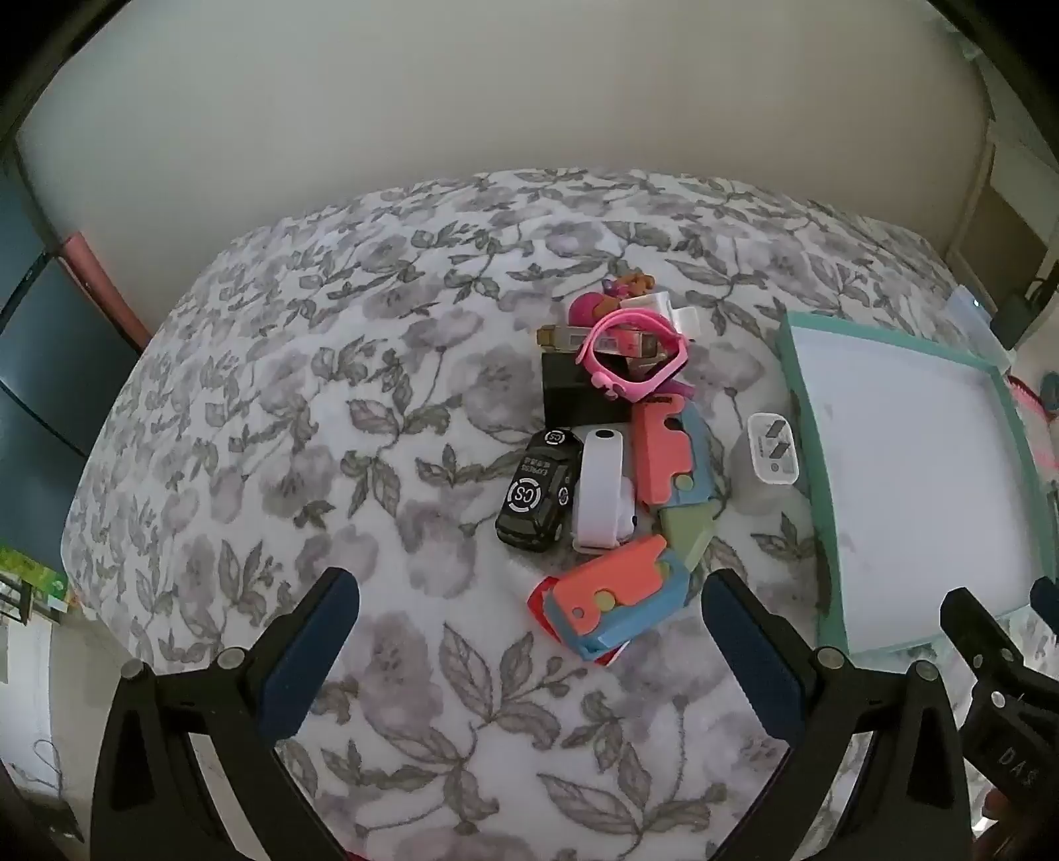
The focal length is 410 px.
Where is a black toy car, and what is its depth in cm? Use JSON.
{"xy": [538, 495], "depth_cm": 20.2}
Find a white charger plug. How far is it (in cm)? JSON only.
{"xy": [771, 446], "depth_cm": 18.1}
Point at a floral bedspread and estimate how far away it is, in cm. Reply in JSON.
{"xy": [329, 410], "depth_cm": 28.6}
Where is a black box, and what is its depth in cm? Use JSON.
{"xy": [573, 396], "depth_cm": 22.8}
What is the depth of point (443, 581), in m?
0.21
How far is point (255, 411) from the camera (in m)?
0.30
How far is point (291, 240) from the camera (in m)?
0.48
